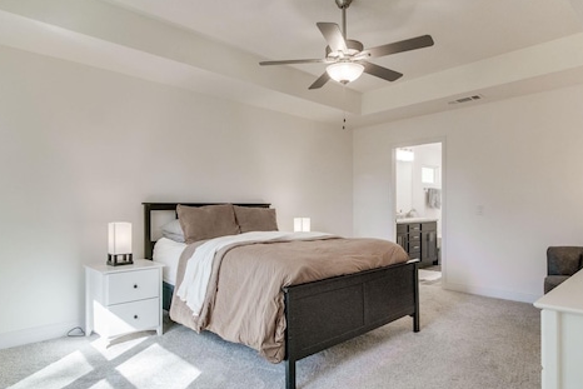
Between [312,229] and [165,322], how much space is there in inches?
102

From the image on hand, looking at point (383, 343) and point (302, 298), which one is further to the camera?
point (383, 343)

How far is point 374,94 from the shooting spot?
17.4 feet

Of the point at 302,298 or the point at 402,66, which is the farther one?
the point at 402,66

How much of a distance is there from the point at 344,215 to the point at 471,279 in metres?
2.13

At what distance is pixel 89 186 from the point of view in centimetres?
358

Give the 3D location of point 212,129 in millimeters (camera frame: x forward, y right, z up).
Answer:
(4524, -937, 759)

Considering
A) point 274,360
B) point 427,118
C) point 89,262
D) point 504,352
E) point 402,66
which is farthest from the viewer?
point 427,118

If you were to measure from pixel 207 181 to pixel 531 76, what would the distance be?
3.65m

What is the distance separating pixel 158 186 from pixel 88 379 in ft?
6.75

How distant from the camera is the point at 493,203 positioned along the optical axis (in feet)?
15.3

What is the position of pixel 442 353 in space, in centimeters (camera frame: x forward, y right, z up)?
(283, 119, -125)

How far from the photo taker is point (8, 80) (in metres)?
3.21

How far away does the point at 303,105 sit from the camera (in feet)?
16.2

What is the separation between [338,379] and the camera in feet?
7.96

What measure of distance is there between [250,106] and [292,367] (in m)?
3.49

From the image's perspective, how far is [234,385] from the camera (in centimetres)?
236

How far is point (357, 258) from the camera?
9.48ft

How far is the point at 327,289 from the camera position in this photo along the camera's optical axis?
255 cm

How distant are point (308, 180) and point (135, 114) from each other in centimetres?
257

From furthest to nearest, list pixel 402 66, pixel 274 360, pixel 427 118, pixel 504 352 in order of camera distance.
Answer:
1. pixel 427 118
2. pixel 402 66
3. pixel 504 352
4. pixel 274 360

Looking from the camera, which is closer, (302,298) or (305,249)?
(302,298)

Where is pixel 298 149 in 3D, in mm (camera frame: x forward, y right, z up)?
(5482, 105, 640)
